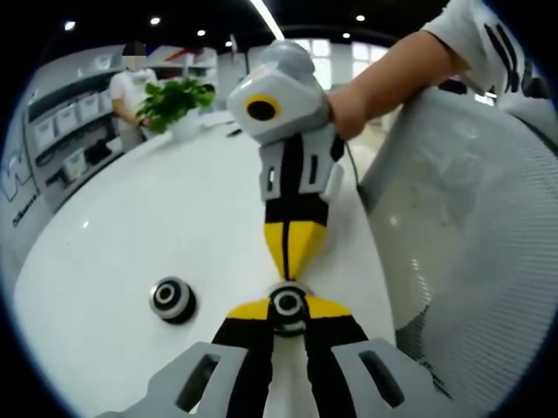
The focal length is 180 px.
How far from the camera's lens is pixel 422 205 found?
164mm

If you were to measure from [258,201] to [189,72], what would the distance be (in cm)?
407.5

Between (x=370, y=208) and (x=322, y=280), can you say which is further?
(x=370, y=208)

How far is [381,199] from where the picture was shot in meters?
0.23

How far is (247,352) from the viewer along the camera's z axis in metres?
0.05

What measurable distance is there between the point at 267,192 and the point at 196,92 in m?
0.70

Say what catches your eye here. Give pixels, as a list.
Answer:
- mesh chair (470, 235)

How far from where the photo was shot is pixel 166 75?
2.09m

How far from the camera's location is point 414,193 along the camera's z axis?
179 mm

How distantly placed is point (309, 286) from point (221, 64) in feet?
16.78

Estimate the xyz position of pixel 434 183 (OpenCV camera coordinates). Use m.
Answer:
(0.162, -0.033, 0.150)

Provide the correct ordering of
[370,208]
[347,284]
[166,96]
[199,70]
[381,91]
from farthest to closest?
[199,70] → [166,96] → [370,208] → [381,91] → [347,284]

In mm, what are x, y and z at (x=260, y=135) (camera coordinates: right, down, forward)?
(-22, -71, 157)

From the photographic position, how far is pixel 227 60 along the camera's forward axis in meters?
3.23

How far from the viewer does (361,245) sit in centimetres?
18.1

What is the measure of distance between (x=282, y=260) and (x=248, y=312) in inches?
2.36

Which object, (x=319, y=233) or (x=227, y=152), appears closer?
(x=319, y=233)

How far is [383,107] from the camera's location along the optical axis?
0.19 m
